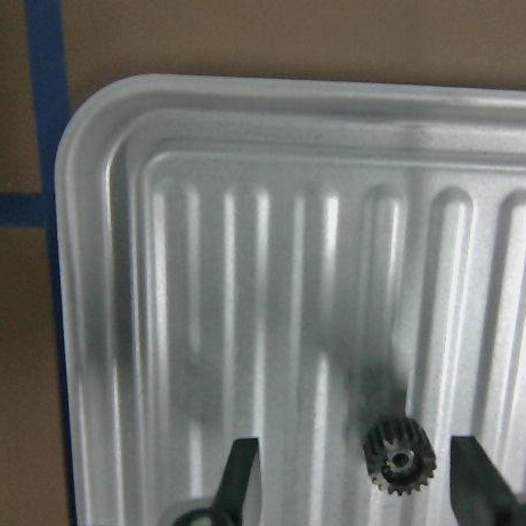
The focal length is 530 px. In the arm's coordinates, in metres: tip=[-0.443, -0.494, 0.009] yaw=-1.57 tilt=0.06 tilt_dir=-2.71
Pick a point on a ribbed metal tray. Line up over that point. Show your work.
Ribbed metal tray: pixel (96, 228)
Going straight down, the gripper lands at: (348, 437)
Gap right in the picture ≈ -0.073 m
Gap up in the picture ≈ 0.072 m
Picture right, in the arm's axes = (cos(yaw), sin(yaw)) = (cos(-1.57), sin(-1.57)) = (0.001, -1.000)
Picture up, in the arm's axes = (-sin(yaw), cos(yaw)) = (1.000, 0.001)
Move = gap right · picture right + gap up · picture up = -0.073 · (0.001, -1.000) + 0.072 · (1.000, 0.001) = (0.072, 0.073) m
New position = tip + move = (-0.443, -0.494) + (0.072, 0.073) = (-0.371, -0.421) m
Length of the move = √(0.072² + 0.073²) = 0.103 m
Already lined up (within 0.02 m)? 0.103 ≥ 0.02, so no
